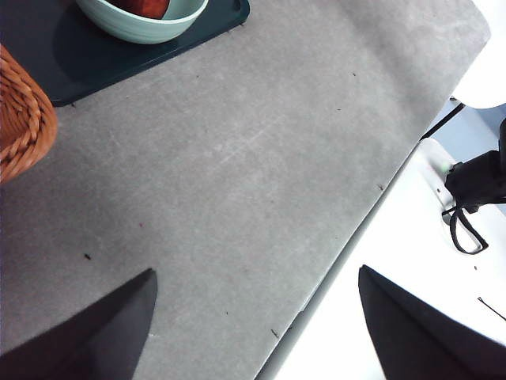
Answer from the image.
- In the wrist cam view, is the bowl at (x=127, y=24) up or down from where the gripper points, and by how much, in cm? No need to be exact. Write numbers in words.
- Up nine centimetres
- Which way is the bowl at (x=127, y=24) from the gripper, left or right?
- Left
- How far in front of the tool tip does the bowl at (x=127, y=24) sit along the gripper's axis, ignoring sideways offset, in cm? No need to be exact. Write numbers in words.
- Twenty-two centimetres
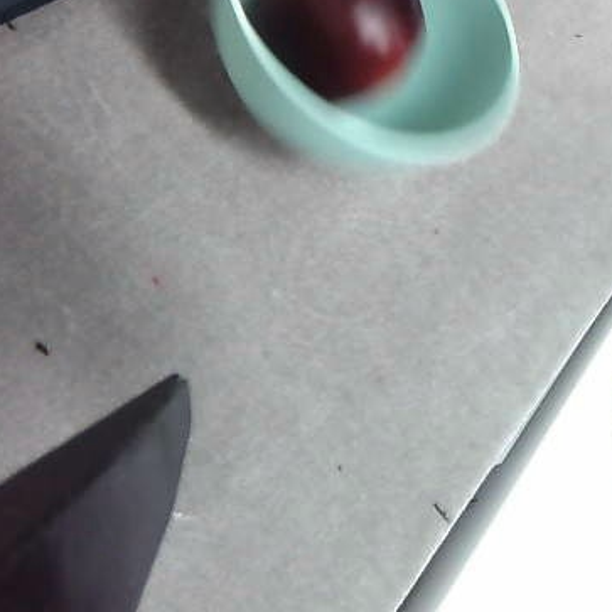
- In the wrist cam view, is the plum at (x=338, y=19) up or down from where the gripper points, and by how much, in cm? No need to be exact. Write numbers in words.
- Up four centimetres
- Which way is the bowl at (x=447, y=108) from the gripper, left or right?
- Right
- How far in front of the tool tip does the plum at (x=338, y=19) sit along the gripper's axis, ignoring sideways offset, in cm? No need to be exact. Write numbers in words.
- Nineteen centimetres
